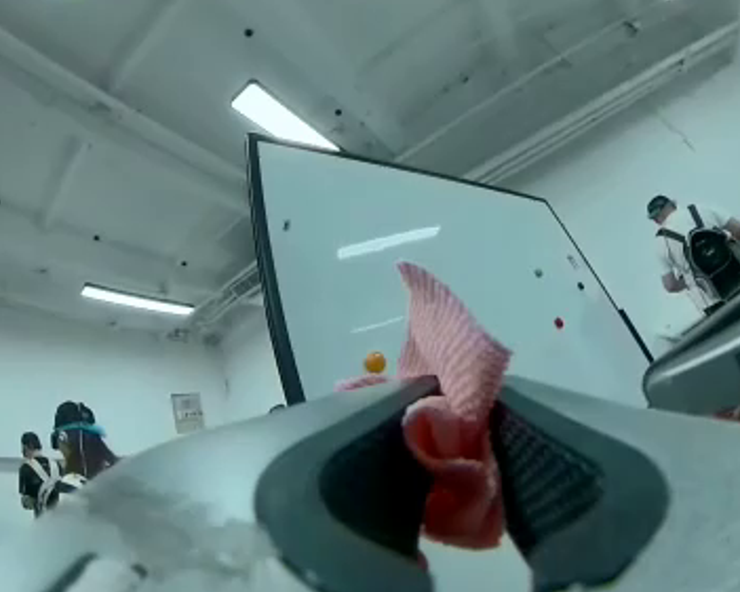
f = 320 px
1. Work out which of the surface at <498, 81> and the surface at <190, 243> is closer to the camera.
surface at <498, 81>
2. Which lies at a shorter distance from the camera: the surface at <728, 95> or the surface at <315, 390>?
surface at <315, 390>
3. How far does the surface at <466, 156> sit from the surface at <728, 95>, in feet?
10.1
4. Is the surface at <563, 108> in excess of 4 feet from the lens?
yes
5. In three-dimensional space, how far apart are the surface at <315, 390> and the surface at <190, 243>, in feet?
13.2
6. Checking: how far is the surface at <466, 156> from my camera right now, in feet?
10.4
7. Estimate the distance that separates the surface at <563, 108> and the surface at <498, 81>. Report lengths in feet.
2.7
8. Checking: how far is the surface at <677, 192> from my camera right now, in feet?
6.3
